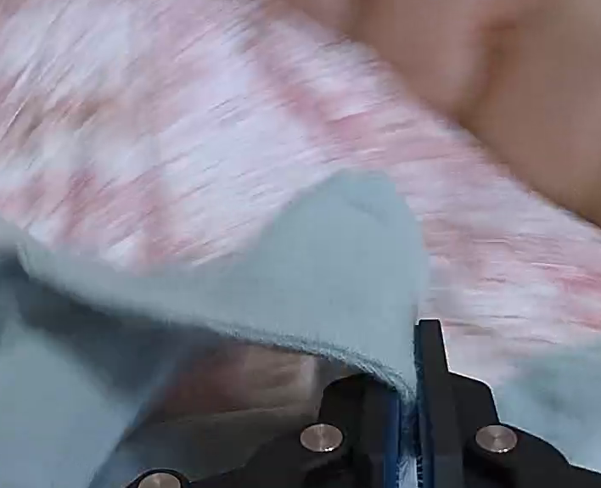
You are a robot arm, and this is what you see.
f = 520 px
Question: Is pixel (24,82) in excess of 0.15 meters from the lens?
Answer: Yes

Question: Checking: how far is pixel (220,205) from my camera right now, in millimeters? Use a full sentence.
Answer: Pixel (220,205) appears at a camera distance of 279 millimeters.

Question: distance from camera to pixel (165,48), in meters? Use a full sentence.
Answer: Pixel (165,48) sits 0.373 meters from the camera.

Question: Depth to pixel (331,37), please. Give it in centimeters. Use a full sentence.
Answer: The range from the camera to pixel (331,37) is 42.9 centimeters.

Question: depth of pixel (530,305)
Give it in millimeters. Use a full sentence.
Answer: Pixel (530,305) has a depth from the camera of 275 millimeters.

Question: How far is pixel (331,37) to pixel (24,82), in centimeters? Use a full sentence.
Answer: Pixel (331,37) and pixel (24,82) are 25.8 centimeters apart.

